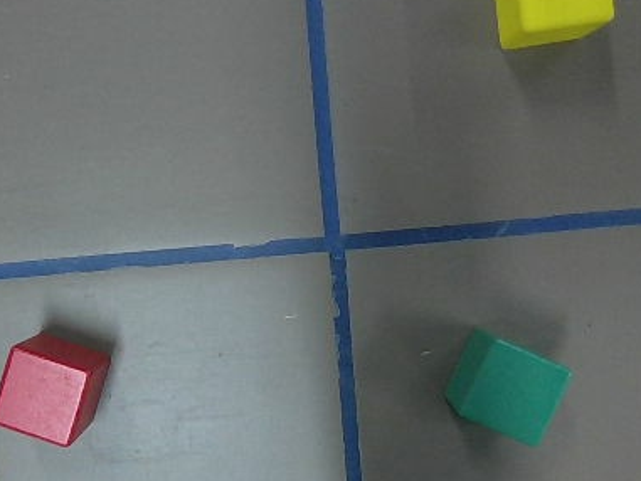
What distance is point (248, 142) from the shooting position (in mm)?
473

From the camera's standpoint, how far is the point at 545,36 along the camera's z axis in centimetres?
45.2

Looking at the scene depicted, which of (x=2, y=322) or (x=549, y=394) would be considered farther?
(x=2, y=322)

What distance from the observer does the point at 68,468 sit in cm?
49.1

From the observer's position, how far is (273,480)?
19.52 inches

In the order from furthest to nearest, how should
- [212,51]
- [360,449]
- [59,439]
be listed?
[360,449] → [212,51] → [59,439]

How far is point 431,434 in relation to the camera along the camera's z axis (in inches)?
19.54

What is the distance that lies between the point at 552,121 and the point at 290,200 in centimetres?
16.1

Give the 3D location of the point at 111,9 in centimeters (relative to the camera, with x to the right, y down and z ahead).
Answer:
(-12.1, -13.4, 46.0)

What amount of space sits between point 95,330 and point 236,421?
0.347 feet

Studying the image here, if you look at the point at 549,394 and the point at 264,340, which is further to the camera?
the point at 264,340

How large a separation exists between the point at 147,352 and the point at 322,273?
12.0 cm

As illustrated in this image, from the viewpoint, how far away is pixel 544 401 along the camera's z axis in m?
0.446

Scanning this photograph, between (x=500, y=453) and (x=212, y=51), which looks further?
(x=500, y=453)

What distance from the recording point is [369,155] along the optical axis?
0.477 metres

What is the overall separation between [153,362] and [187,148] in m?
0.134

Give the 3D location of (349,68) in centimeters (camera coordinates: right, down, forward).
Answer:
(1.6, -10.0, 47.0)

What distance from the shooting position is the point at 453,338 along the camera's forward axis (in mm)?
490

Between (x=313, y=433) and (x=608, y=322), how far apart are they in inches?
7.65

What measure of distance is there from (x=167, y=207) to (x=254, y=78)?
0.093 m

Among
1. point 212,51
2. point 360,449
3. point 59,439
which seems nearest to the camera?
point 59,439

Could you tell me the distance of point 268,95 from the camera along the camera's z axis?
47.0 cm

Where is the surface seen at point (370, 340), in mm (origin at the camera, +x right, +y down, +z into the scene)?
(31, 62, 489)
